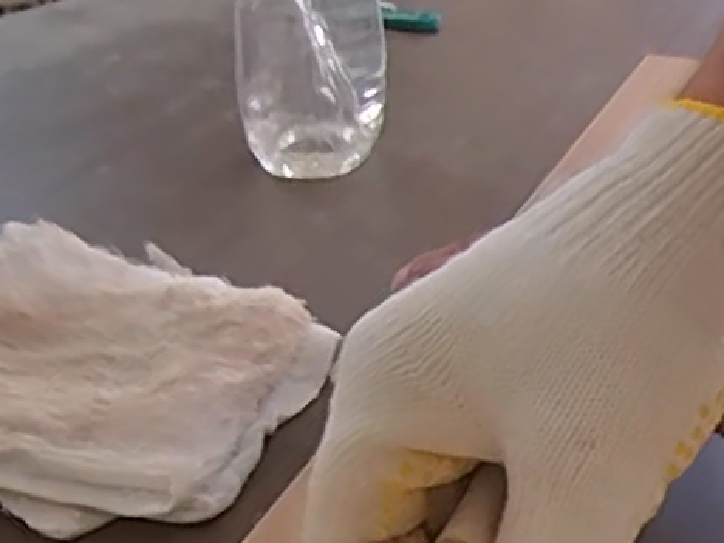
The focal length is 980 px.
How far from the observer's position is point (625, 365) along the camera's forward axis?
195 millimetres

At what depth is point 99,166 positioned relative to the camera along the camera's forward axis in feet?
2.155

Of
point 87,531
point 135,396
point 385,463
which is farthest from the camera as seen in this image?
point 135,396

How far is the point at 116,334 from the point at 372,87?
0.843 ft

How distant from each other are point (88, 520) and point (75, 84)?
1.815 feet

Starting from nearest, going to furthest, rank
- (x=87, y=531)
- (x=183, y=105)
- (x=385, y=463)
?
1. (x=385, y=463)
2. (x=87, y=531)
3. (x=183, y=105)

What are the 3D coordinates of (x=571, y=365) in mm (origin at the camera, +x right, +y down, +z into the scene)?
(43, 19, 197)

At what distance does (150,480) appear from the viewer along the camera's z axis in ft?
1.092

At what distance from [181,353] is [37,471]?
81 millimetres

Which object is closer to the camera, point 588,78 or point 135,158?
point 135,158

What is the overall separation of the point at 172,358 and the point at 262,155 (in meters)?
0.247

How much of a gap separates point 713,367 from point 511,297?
0.045 meters

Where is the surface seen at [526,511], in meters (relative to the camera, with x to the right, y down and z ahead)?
(0.034, 0.050, 0.203)

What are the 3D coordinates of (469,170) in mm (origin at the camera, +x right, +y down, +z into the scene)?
(68, -63, 606)

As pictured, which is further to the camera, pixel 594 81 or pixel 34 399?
pixel 594 81

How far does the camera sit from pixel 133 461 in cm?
33.8

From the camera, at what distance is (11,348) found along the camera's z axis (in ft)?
1.391

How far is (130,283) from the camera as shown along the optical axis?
0.467 m

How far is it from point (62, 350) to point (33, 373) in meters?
0.020

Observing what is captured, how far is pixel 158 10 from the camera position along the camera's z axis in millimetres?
1097

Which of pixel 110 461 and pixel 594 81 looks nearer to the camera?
pixel 110 461

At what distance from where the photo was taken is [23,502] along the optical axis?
34.0 centimetres

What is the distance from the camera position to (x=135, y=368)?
407 millimetres
